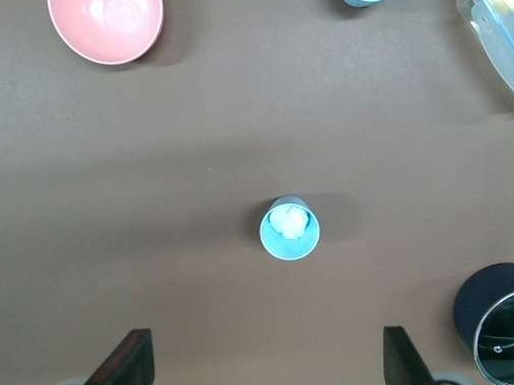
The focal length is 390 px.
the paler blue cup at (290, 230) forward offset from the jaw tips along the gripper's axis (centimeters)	38.6
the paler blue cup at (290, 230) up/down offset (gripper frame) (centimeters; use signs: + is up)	-4.2
